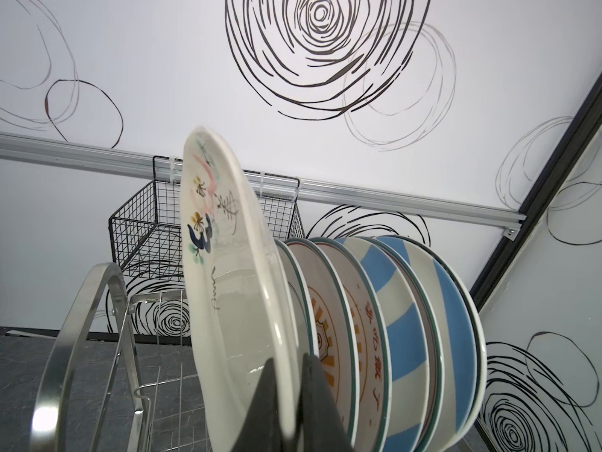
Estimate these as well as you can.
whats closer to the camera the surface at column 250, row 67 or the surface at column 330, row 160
The surface at column 250, row 67
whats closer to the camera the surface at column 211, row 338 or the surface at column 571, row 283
The surface at column 211, row 338
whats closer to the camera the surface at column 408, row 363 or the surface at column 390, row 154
The surface at column 408, row 363
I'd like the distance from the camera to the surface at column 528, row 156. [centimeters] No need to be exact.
About 54 cm
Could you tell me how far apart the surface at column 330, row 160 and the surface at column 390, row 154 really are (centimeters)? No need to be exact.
About 12 cm
